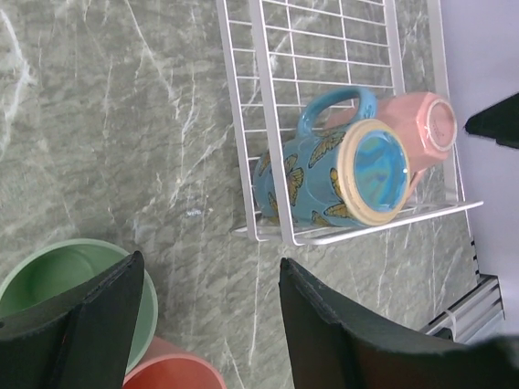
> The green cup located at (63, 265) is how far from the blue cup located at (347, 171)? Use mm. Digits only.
245
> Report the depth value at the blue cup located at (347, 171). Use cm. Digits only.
25.6
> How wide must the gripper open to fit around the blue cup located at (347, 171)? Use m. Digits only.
0.095
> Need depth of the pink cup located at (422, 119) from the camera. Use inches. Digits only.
12.1
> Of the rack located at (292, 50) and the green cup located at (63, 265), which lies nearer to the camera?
green cup
